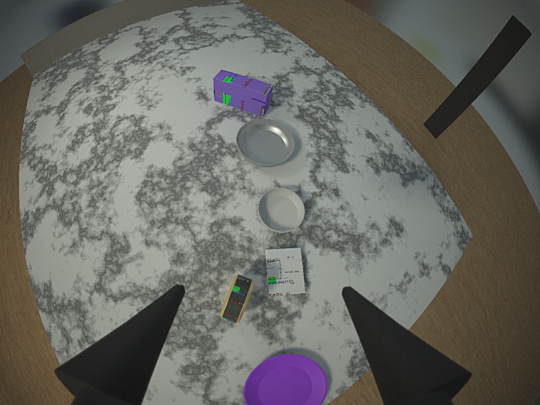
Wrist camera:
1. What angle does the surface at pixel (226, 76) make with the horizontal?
Around 0°
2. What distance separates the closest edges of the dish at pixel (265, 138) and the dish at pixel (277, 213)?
Around 5.7 cm
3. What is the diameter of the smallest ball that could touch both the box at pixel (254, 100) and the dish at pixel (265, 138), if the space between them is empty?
Around 3.0 cm
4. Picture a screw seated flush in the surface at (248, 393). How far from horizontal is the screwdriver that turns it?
Around 65°
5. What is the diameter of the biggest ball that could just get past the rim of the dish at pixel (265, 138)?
Around 13.6 cm
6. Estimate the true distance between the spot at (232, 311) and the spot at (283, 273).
Around 13.7 cm
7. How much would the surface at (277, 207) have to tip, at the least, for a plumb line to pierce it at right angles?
Around 0°
